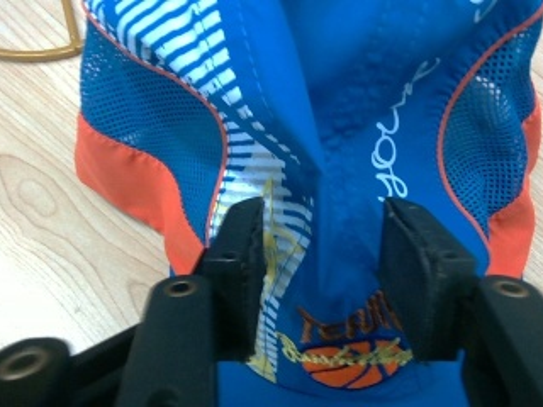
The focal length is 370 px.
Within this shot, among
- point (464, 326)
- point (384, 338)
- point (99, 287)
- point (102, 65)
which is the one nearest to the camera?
point (464, 326)

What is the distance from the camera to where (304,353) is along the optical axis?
10.3 centimetres

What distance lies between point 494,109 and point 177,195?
0.116 metres

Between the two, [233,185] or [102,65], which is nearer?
[233,185]

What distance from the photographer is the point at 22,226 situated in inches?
7.35

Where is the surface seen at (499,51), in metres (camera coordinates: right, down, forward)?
(0.067, -0.045, 0.104)

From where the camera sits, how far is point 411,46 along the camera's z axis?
0.092 meters

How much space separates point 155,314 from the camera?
0.203ft

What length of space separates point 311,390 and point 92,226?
12.9 centimetres

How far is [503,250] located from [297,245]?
0.095 meters

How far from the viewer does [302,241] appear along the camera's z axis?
9.7 cm

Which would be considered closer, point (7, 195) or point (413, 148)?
point (413, 148)

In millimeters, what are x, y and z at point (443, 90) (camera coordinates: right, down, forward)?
(52, -34, 108)

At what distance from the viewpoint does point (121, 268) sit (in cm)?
17.8

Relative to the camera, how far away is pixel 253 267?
0.258ft

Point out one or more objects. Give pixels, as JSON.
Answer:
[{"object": "cap", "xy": [324, 102]}]

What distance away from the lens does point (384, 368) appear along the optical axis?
0.343ft

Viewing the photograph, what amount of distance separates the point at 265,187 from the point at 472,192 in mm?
70
